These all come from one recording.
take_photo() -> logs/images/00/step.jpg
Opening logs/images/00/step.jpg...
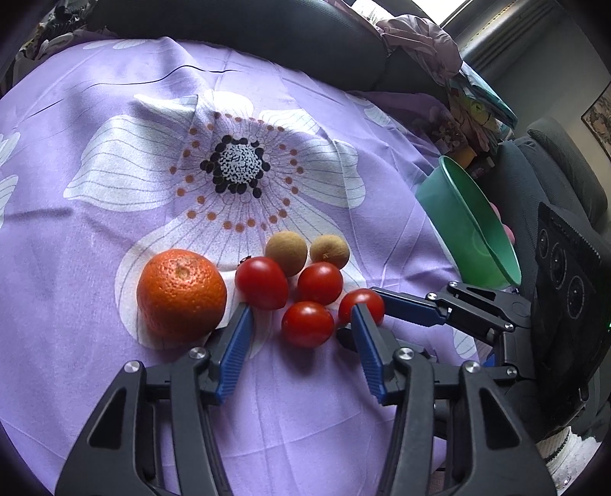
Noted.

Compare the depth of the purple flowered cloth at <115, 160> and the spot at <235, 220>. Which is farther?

The spot at <235, 220>

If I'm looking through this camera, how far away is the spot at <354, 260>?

Around 182 mm

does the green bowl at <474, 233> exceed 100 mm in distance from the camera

Yes

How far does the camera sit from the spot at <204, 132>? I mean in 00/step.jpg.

Around 141 mm

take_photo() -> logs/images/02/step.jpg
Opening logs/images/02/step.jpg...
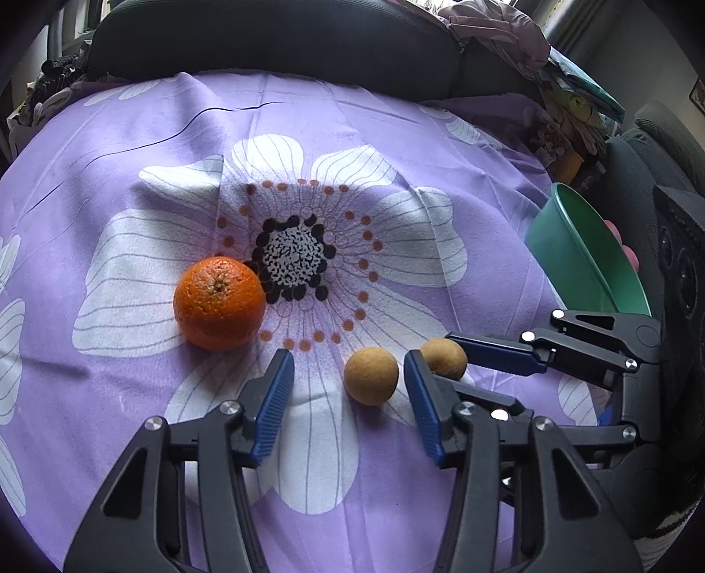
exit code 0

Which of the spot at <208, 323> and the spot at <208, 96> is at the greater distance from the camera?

The spot at <208, 96>

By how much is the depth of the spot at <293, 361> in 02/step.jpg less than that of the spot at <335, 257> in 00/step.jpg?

30 mm

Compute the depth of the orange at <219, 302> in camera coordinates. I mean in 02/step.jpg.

Around 96 mm

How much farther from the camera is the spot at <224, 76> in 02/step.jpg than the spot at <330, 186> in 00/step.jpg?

79 mm

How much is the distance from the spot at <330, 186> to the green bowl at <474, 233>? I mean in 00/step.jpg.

Around 146 mm

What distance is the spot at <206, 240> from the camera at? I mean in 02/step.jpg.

Around 123 mm

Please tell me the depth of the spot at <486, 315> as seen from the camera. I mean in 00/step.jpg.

Around 116 mm

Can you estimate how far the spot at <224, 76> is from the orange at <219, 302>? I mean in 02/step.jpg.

Around 382 mm

